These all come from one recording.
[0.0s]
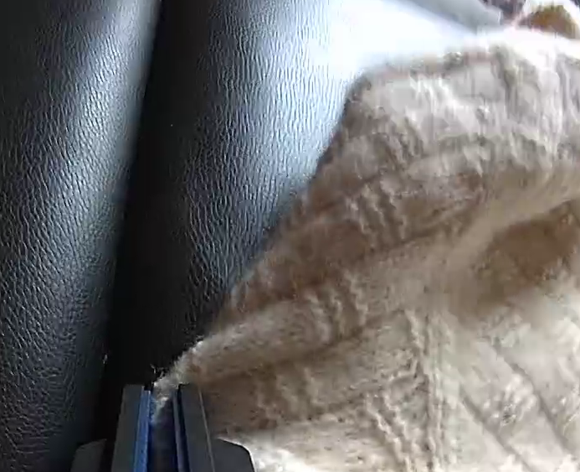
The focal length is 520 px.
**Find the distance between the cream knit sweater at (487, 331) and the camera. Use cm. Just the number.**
16.2

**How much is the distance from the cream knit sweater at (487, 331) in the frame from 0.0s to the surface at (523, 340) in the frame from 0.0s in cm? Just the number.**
1.7

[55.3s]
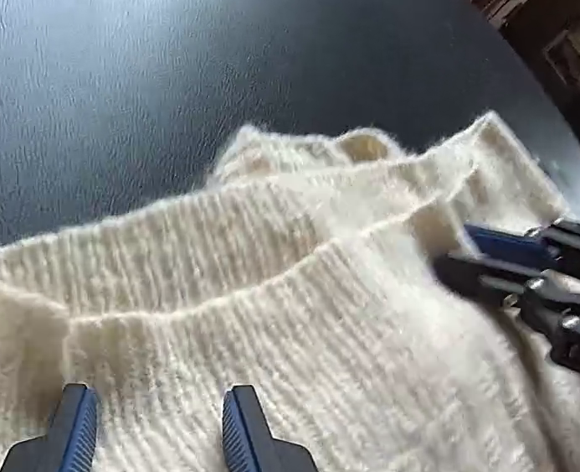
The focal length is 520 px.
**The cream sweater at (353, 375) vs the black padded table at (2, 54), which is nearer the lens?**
cream sweater

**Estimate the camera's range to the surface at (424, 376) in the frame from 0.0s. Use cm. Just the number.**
14.7

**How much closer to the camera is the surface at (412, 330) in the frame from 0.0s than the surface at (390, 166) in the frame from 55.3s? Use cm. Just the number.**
9.5

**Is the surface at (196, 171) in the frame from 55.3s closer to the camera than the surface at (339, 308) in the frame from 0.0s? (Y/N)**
N

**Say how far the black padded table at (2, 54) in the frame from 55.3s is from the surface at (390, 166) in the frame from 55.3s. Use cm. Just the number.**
18.3

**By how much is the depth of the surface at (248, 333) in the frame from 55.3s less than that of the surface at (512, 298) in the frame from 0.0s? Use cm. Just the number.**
2.5

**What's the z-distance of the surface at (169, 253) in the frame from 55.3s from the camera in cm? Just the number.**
14.8

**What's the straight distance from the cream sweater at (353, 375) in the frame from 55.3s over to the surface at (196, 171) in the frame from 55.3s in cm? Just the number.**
10.1

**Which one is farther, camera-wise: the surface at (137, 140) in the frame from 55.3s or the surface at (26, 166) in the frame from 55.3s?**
surface at (137, 140) in the frame from 55.3s

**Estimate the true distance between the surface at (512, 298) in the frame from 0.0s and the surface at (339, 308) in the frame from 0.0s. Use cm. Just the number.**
7.2

